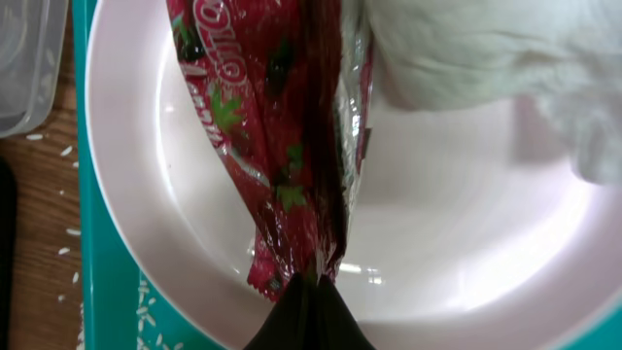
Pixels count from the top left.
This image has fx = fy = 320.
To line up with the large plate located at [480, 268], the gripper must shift right.
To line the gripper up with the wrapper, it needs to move 0.3 in left.
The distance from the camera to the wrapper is 3.2 in.
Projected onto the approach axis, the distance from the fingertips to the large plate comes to 1.0 in.
